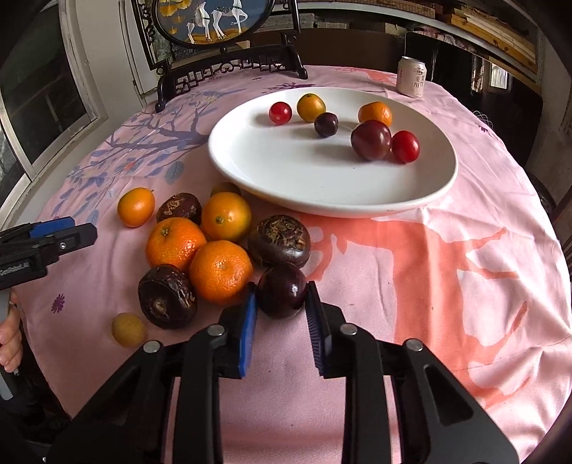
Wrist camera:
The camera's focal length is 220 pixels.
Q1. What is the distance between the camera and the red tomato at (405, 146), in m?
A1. 0.171 metres

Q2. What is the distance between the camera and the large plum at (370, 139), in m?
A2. 0.168 metres

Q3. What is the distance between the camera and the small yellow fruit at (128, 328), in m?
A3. 0.103 metres

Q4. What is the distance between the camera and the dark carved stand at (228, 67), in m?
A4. 0.443 metres

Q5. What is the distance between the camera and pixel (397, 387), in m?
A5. 0.058 metres

